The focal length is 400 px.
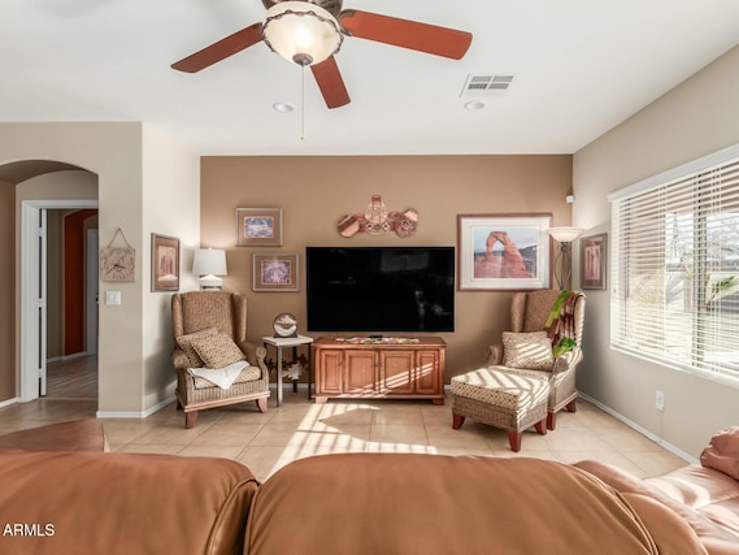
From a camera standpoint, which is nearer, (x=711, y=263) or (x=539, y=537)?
(x=539, y=537)

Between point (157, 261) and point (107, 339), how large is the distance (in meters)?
0.83

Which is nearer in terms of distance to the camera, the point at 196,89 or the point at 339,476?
the point at 339,476

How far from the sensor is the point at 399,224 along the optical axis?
4.52m

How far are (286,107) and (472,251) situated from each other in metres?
2.49

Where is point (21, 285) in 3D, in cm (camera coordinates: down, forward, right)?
(8, 414, -357)

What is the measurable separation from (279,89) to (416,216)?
208 cm

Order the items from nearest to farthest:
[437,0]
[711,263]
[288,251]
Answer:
1. [437,0]
2. [711,263]
3. [288,251]

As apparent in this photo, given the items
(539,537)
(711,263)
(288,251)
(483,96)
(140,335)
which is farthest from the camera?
(288,251)

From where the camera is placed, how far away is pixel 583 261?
4.18m

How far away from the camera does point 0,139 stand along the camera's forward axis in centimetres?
369

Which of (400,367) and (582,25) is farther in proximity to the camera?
(400,367)

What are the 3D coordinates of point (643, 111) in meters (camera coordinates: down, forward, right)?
(-1.38, 3.22, 2.27)

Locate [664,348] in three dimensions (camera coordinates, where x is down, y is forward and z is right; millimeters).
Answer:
(555, 3032, 2299)

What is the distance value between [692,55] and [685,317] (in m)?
1.76

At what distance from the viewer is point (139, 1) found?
2077 mm

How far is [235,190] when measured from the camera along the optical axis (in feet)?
15.3

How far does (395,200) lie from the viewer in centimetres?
456

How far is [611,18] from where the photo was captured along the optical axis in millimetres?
2131

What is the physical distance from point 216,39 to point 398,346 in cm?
296

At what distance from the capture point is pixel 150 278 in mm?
3748

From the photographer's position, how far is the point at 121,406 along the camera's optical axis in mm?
3693

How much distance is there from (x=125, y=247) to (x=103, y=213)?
0.37 m
